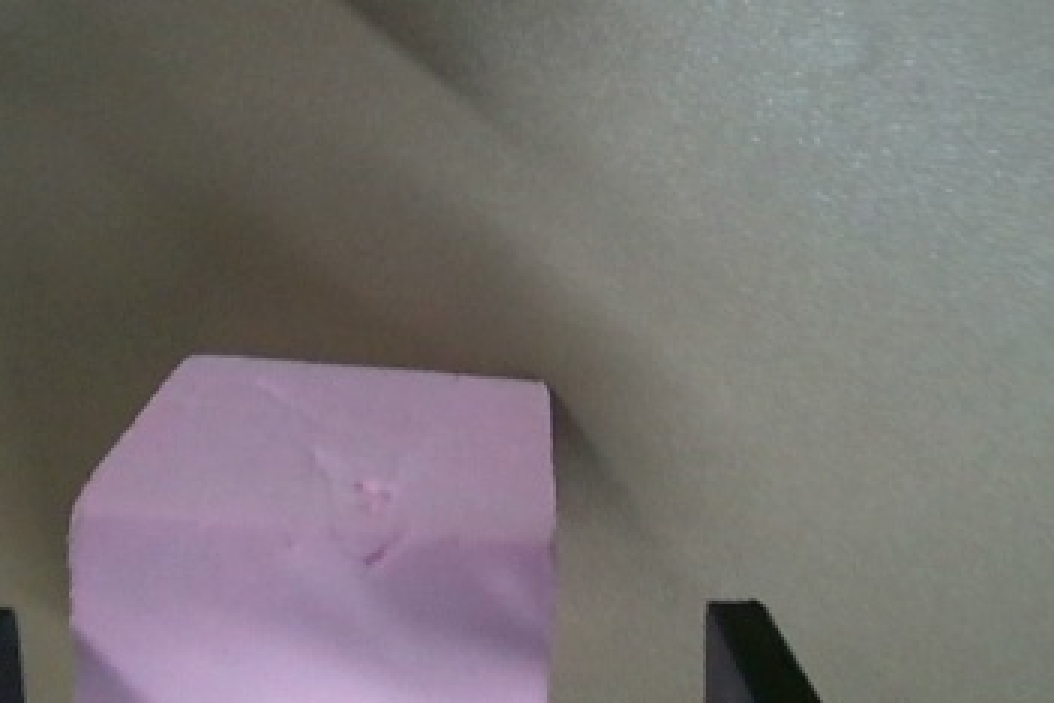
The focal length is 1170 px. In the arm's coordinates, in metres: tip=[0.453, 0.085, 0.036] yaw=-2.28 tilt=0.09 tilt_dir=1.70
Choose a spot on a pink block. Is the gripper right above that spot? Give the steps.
Pink block: at (310, 551)
Spot straight below the gripper: (365, 620)
Error right in the image ≈ -0.003 m
Error up in the image ≈ 0.021 m
Image right, in the arm's axes = (cos(yaw), sin(yaw)) = (cos(-2.28), sin(-2.28)) = (-0.651, -0.759)
Image up, in the arm's axes = (-sin(yaw), cos(yaw)) = (0.759, -0.651)
Move = error right × image right + error up × image up = -0.003 × (-0.651, -0.759) + 0.021 × (0.759, -0.651) = (0.018, -0.011) m
Goal = tip + move = (0.453, 0.085) + (0.018, -0.011) = (0.471, 0.074) m
Distance to move = √(0.018² + (-0.011)²) = 0.021 m
Lined up (within 0.02 m)? 0.021 ≥ 0.02, so no
